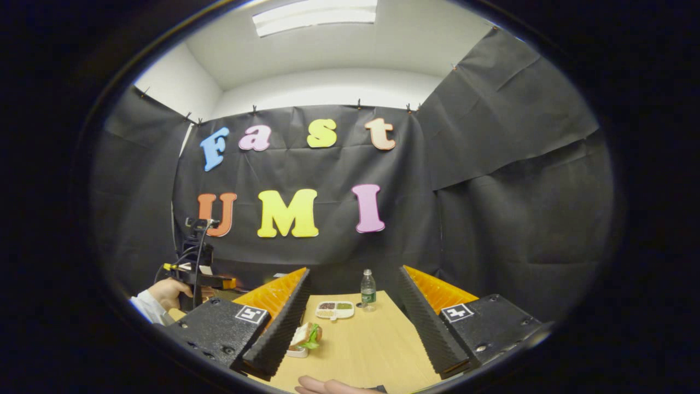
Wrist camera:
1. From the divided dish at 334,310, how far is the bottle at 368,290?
Around 18.2 cm.
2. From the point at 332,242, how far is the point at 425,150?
Around 88.4 cm.
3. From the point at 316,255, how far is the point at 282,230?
Around 24.7 cm.
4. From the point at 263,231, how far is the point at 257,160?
Around 50.4 cm.
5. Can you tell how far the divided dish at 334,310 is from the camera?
Around 61.7 cm.
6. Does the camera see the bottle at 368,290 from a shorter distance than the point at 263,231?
Yes.
